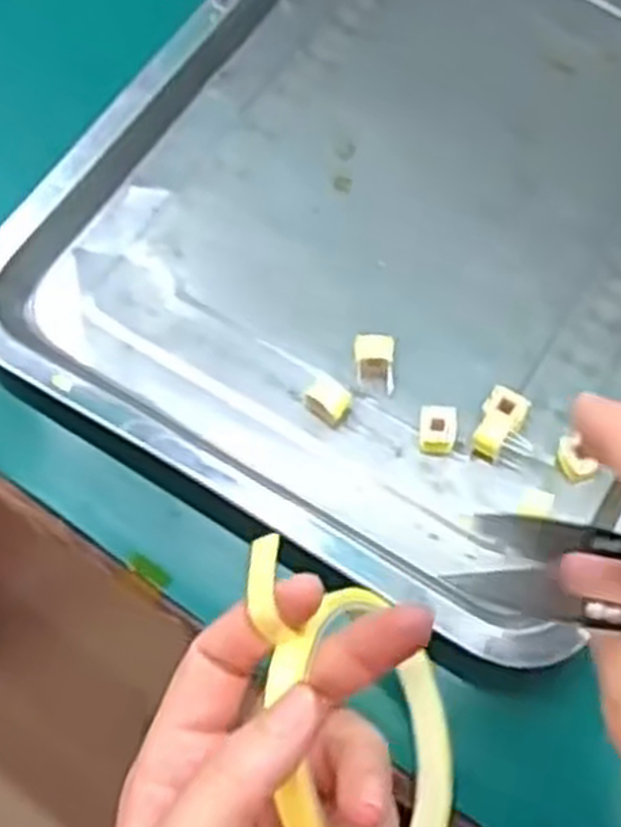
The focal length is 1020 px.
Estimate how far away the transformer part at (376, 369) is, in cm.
42.8
